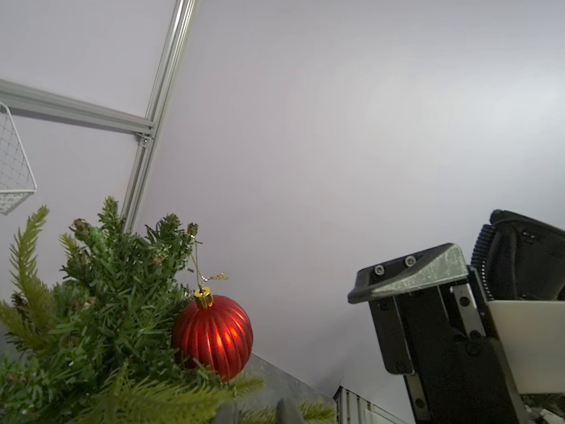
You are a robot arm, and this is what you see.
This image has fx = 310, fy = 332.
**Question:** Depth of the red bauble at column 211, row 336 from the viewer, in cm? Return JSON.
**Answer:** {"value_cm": 19.4}

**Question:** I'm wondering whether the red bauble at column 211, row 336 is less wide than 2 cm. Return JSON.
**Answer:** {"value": false}

